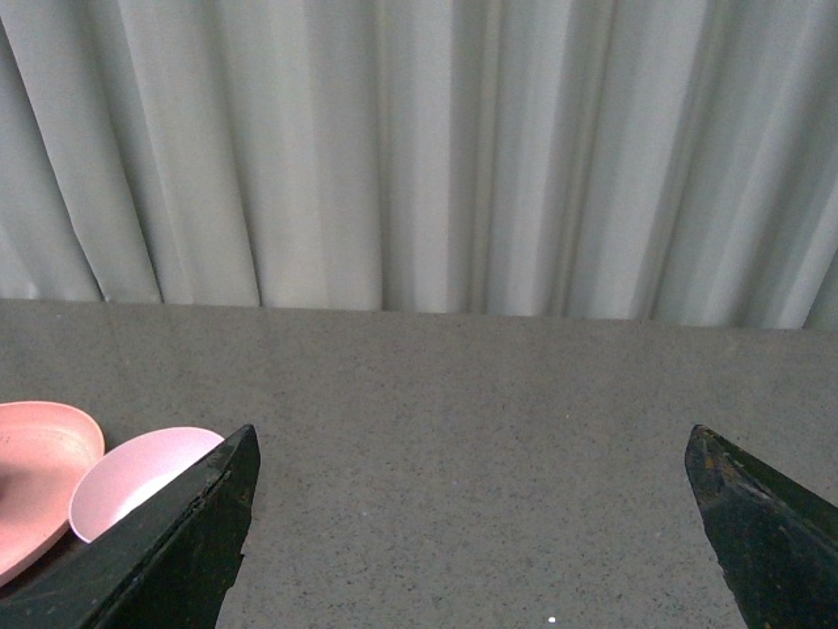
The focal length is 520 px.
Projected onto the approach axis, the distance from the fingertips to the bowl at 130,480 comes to 0.236 m.
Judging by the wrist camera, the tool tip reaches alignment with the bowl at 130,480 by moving down.
